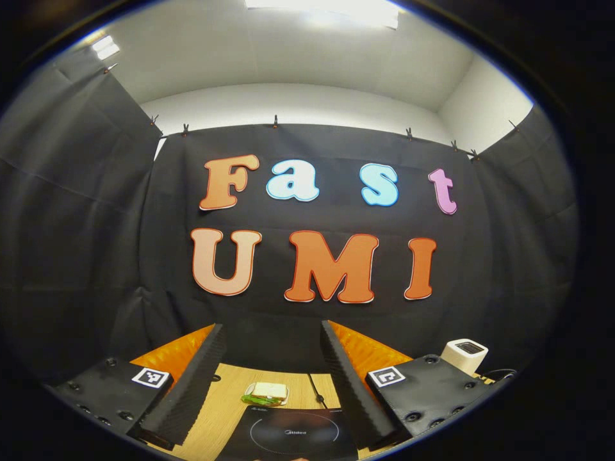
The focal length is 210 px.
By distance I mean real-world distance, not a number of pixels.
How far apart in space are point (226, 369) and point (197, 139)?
139.8 cm

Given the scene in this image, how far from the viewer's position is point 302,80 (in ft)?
6.749

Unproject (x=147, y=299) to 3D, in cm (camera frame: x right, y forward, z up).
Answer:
(-66.2, 62.7, -34.7)

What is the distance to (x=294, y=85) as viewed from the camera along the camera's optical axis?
205.7cm

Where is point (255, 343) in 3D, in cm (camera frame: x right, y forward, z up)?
(-18.5, 68.4, -51.5)

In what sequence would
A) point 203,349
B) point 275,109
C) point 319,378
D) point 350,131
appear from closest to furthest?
point 203,349, point 319,378, point 350,131, point 275,109

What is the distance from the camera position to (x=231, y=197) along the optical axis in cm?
84.2

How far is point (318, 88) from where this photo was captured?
2.058m

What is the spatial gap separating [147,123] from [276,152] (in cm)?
86.5

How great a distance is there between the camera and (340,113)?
6.390 feet

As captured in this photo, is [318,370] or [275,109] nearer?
[318,370]

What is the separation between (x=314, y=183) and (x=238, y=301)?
63.6 cm

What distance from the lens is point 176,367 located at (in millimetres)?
65

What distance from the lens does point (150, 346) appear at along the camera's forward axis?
0.548 meters

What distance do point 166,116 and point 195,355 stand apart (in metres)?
3.214

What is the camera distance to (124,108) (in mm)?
540

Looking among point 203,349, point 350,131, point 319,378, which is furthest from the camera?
point 350,131

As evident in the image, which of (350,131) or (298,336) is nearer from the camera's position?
(298,336)

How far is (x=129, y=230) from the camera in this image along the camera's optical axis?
63.2 cm

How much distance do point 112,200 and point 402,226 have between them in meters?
1.227

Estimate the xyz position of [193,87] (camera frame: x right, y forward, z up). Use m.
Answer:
(-1.573, 2.009, 2.531)

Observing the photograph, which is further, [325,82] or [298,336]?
[325,82]

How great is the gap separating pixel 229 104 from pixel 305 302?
2617 mm
